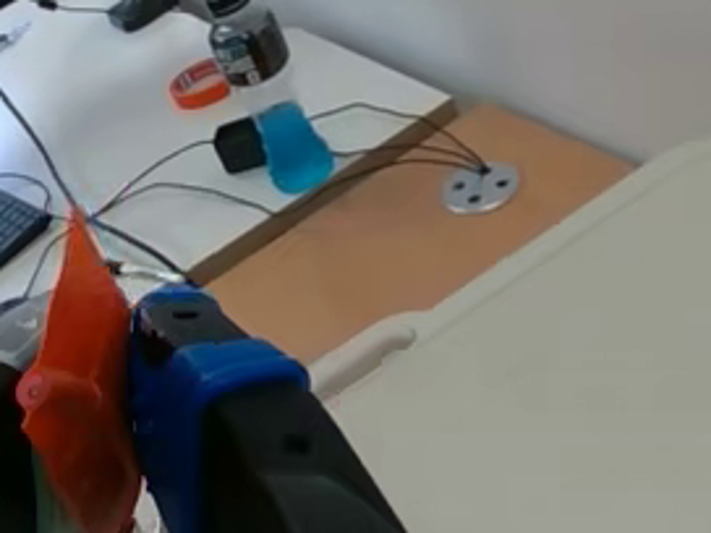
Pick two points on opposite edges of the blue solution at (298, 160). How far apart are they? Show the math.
Physical span ≈ 9.5 cm
Opposite edges: (272, 108), (313, 190)
Apparent span = √((313 − 272)² + (190 − 108)²) = 92 px
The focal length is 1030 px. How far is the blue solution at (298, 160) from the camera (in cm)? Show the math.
Depth = focal length × physical span / apparent span = 1030 × 9.5 / 92 = 106.4 cm
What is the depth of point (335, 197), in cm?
103.8
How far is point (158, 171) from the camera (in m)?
1.209
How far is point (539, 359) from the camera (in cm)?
48.8
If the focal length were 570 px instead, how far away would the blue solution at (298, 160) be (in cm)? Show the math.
Depth = focal length × physical span / apparent span = 570 × 9.5 / 92 = 58.9 cm
